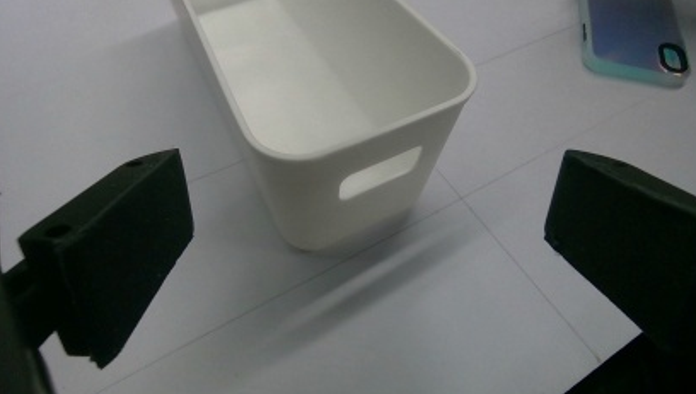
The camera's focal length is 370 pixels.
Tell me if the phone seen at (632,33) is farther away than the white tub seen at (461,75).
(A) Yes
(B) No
A
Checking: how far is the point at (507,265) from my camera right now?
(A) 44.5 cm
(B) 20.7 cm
B
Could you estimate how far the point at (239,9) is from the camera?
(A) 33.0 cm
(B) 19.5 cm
A
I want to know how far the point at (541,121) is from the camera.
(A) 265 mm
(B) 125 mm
A
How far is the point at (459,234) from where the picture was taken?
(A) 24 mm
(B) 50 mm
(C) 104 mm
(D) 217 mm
D
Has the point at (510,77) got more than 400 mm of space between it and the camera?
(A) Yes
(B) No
B
